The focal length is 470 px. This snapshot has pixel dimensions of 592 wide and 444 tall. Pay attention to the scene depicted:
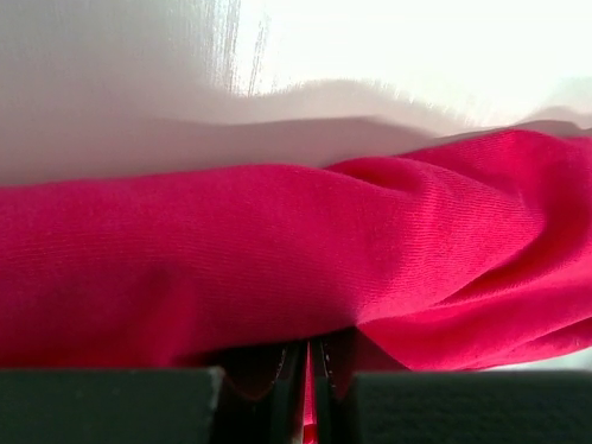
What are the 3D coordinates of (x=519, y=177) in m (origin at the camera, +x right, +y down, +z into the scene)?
(0.070, -0.014, 0.143)

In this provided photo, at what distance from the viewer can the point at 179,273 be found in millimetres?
96

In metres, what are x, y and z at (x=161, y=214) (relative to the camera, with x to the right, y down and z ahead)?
(-0.028, -0.002, 0.097)

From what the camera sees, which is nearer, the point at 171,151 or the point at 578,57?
the point at 171,151

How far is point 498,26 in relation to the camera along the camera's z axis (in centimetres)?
10.8

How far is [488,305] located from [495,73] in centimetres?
8.6

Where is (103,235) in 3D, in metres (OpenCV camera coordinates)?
(-0.038, 0.003, 0.093)

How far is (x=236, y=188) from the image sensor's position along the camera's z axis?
103mm

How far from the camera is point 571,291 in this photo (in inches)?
7.30

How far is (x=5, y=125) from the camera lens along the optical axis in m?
0.082

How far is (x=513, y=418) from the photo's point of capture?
30 mm

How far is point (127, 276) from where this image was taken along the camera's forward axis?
0.095 meters

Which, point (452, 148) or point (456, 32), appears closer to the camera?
point (456, 32)

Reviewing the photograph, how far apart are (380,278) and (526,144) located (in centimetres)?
7.3

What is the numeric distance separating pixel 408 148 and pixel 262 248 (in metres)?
0.052

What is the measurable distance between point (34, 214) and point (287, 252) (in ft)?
0.164

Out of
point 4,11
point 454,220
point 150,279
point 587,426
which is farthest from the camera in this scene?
point 454,220

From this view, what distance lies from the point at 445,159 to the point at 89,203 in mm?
96

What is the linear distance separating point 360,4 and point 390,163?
40 millimetres

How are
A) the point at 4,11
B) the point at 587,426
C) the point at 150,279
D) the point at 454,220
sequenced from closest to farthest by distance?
the point at 587,426
the point at 4,11
the point at 150,279
the point at 454,220

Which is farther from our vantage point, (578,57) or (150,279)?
(578,57)

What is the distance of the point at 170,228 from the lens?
0.096 metres

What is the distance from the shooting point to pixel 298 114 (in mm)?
103
